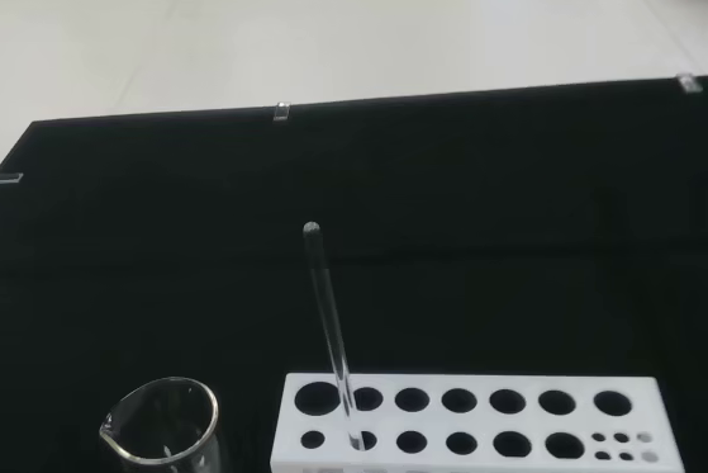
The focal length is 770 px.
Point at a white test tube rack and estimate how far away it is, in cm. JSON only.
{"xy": [474, 466], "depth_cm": 43.4}
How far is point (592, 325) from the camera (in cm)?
63.2
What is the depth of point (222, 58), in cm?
273.9
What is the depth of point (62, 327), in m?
0.70
